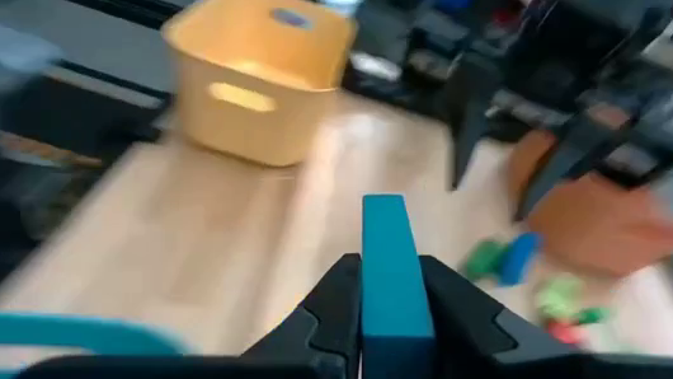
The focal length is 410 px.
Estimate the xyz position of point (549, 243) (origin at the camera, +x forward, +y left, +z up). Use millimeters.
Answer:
(516, -274, -69)

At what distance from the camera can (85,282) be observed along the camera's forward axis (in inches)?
12.82

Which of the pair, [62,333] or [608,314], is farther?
[608,314]

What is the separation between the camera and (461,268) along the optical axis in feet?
1.50

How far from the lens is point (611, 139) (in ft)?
0.78

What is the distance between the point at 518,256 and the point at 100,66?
58.2cm

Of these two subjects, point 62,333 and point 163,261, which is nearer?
point 62,333

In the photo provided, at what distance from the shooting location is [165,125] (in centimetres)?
50.2

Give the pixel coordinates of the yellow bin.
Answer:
(262, 70)

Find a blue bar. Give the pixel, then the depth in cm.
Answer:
(386, 299), 8.4 cm

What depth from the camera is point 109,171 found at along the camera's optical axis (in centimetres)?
42.2

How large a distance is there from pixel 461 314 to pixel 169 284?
32.6cm

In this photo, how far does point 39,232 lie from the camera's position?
32.5cm

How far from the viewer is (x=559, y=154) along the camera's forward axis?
0.790 ft

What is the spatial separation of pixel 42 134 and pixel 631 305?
0.70m

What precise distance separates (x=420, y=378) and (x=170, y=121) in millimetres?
500

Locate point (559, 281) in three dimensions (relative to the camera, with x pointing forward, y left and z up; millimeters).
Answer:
(447, -250, -103)

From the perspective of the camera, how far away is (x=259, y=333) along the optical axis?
1.096 feet

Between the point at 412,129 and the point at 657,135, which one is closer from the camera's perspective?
the point at 657,135
